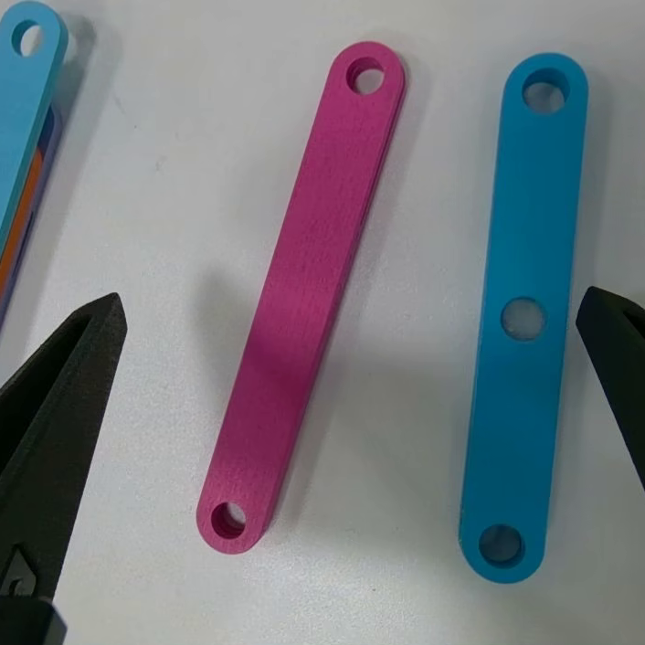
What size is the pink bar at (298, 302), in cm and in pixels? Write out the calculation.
True size ≈ 12.8 cm
Opposite edges: (222, 552), (378, 43)
Apparent size = √((378 − 222)² + (552 − 43)²) = 532 px
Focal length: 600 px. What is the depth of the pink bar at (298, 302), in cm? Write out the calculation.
Distance = focal length × true size / apparent size = 600 × 12.8 / 532 = 14.4 cm
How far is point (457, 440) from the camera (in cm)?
14.1
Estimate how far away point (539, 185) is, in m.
0.13
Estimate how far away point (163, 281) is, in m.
0.16
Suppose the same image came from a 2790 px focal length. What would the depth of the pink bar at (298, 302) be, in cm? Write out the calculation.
Distance = focal length × true size / apparent size = 2790 × 12.8 / 532 = 67.1 cm
